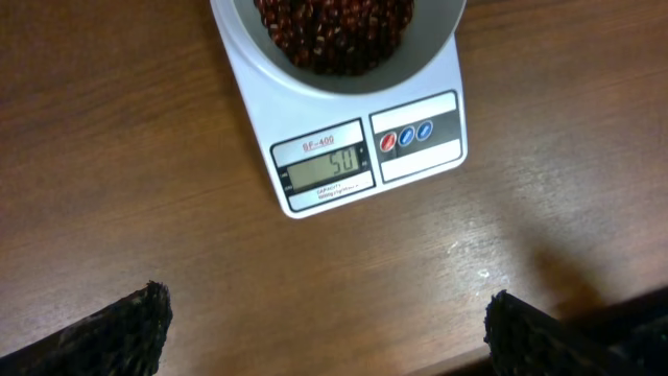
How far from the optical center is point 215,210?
0.26 meters

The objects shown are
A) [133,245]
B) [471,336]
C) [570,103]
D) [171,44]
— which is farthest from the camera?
[471,336]

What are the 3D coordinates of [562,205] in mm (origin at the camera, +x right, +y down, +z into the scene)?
(213, 16, 315)

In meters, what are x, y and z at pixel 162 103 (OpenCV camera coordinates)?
(-0.122, -0.060, 0.237)

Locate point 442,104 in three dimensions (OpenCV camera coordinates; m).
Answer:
(0.079, -0.061, 0.249)

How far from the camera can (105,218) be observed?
0.823ft

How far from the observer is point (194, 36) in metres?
0.23

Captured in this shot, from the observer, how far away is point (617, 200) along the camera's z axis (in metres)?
0.33

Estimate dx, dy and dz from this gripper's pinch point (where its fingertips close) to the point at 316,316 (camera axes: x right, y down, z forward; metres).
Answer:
(-0.015, 0.081, 0.208)

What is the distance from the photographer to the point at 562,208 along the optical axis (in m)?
0.32

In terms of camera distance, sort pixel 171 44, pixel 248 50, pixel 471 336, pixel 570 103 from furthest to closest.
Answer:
pixel 471 336 → pixel 570 103 → pixel 171 44 → pixel 248 50

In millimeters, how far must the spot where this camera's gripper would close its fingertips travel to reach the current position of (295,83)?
113

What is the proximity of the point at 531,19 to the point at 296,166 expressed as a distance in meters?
0.22

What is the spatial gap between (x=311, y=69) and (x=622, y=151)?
0.996 ft

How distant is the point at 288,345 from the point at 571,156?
1.009ft

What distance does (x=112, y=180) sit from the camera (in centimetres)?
24.4

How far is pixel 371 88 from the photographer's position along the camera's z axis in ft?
0.59

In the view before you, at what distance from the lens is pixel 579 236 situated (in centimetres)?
32.9

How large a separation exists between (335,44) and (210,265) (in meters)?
0.19

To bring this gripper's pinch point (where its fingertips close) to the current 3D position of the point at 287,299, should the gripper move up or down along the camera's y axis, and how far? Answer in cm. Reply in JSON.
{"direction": "down", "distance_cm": 6.2}

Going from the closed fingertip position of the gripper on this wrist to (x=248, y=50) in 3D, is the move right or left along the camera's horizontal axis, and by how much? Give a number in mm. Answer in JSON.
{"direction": "left", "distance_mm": 40}

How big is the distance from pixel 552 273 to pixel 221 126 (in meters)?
0.34

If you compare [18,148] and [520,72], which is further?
[520,72]

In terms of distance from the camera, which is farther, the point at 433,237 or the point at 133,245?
the point at 433,237

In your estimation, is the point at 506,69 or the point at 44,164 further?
the point at 506,69

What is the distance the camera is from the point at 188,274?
0.27 metres

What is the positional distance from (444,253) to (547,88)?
0.17m
